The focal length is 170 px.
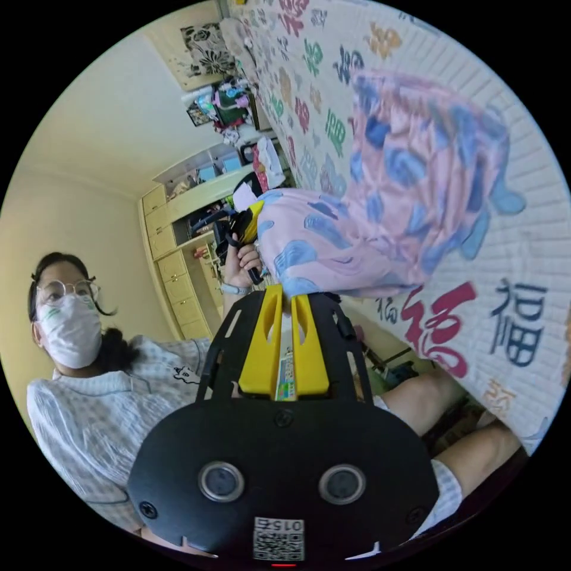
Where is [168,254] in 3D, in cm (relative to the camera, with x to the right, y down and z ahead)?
(-181.6, -55.2, 216.4)

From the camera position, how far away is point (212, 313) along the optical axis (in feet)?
8.799

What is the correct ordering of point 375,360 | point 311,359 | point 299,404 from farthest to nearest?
1. point 375,360
2. point 311,359
3. point 299,404

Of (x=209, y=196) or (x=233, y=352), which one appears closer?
(x=233, y=352)

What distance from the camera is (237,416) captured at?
0.145 ft

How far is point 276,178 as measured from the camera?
1.088 m

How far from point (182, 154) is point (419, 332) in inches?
112.74

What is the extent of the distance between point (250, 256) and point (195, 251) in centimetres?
264.8

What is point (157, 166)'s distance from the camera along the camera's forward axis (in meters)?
1.544

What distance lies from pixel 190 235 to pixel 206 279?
81.3 centimetres

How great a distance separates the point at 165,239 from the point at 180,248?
12.20 inches

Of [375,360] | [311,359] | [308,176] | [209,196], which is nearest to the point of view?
[311,359]

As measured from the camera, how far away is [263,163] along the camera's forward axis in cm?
116.5

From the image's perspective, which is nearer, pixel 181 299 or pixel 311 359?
pixel 311 359

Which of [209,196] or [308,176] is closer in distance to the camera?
[308,176]

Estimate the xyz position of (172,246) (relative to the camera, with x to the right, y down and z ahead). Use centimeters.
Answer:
(-171.7, -65.2, 211.4)

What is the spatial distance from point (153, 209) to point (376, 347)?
3605 mm

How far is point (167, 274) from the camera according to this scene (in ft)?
7.350

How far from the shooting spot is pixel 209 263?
103.87 inches

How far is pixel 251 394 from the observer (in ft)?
0.193

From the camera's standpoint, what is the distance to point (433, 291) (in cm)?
17.4

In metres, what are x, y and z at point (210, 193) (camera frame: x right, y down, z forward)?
(-1.091, -1.380, 2.015)

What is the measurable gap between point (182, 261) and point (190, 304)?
2.180ft
